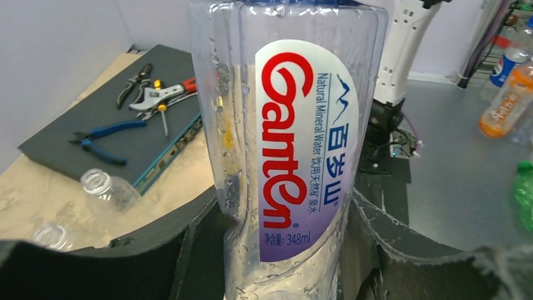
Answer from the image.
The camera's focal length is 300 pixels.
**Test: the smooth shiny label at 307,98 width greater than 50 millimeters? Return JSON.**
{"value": false}

